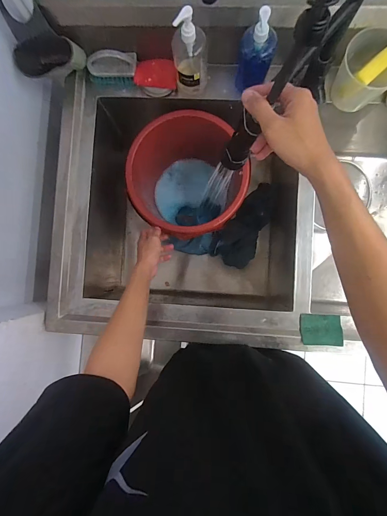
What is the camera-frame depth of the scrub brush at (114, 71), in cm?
67.2
